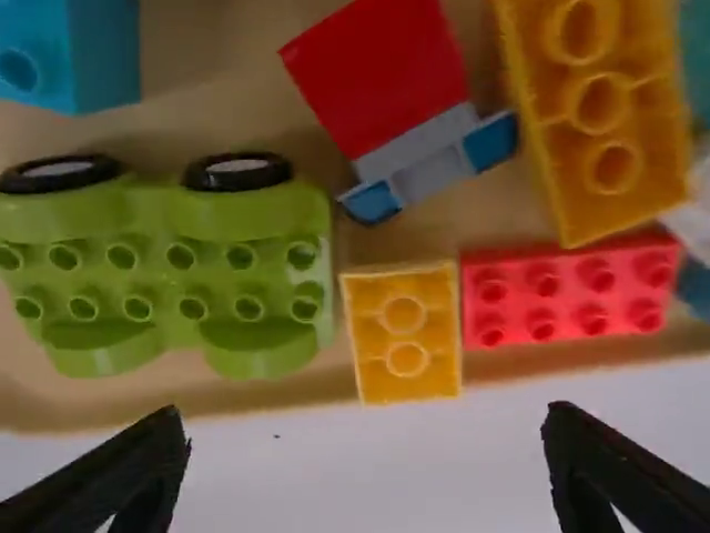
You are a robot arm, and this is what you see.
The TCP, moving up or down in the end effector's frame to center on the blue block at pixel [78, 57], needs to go 7 cm up.
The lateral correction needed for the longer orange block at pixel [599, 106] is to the right.
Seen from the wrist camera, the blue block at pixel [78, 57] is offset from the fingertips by 6 cm left.
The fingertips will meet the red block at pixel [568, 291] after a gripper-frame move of 6 cm right, 1 cm up and 5 cm forward.
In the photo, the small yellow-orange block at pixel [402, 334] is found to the right of the gripper.
